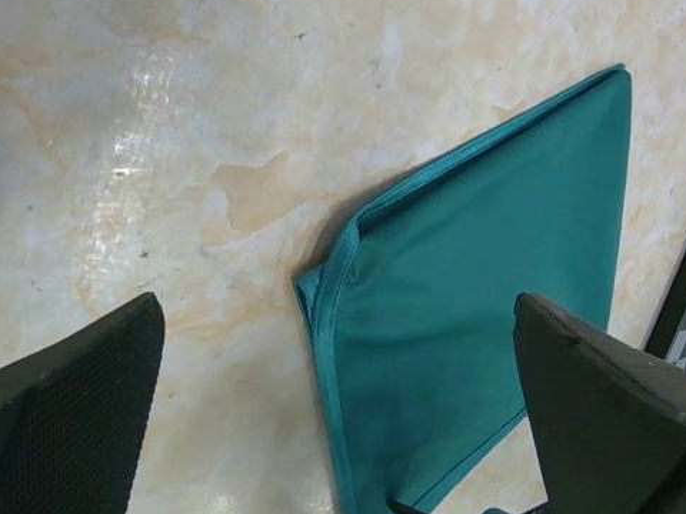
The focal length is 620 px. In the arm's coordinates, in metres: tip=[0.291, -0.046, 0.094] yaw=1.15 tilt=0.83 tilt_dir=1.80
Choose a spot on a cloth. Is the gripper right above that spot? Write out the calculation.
Cloth: at (495, 226)
Where the gripper would land: (180, 215)
Offset right in the picture ≈ 0.176 m
Offset up in the picture ≈ -0.051 m
Picture right, in the arm's axes = (cos(yaw), sin(yaw)) = (cos(1.15), sin(1.15)) = (0.408, 0.913)
Picture up, in the arm's axes = (-sin(yaw), cos(yaw)) = (-0.913, 0.408)
Move = offset right × picture right + offset up × picture up = 0.176 × (0.408, 0.913) + (-0.051) × (-0.913, 0.408) = (0.118, 0.140) m
Target = tip + move = (0.291, -0.046) + (0.118, 0.140) = (0.409, 0.094) m
Distance to move = √(0.118² + 0.140²) = 0.183 m
Lined up (within 0.02 m)? 0.183 ≥ 0.02, so no
